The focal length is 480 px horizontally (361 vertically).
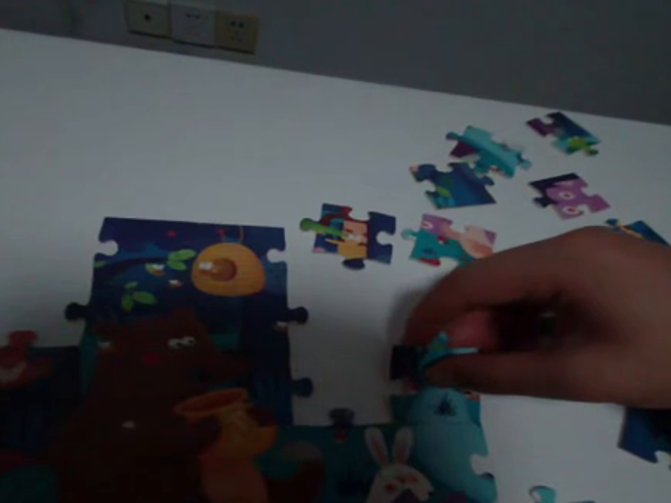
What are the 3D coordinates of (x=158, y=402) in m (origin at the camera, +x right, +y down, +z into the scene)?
(-0.074, 0.082, 0.186)

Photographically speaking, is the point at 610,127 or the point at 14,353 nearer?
the point at 14,353

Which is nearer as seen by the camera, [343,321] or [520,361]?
[520,361]

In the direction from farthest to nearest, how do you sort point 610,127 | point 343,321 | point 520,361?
point 610,127
point 343,321
point 520,361

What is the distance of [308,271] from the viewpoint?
0.251 metres

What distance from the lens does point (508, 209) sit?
317 millimetres

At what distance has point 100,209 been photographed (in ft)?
0.817

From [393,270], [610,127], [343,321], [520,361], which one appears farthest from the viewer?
[610,127]

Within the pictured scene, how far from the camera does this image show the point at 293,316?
0.229 m

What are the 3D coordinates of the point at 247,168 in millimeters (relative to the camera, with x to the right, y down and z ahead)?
(-51, -61, 294)

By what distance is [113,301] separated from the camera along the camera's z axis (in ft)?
0.705

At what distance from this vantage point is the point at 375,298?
0.247 m

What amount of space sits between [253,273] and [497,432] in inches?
6.06

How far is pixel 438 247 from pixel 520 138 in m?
0.156

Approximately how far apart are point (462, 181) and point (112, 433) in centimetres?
27.3

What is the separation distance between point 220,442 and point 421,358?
0.332 ft

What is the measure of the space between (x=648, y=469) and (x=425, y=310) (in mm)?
150

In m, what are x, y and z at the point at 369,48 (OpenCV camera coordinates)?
(0.079, -0.619, 1.293)

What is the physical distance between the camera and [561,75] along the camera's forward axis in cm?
129.6

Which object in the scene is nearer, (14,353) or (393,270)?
(14,353)

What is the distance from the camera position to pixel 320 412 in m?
0.197

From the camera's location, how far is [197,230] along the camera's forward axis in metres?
0.254

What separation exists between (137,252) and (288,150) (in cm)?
13.1
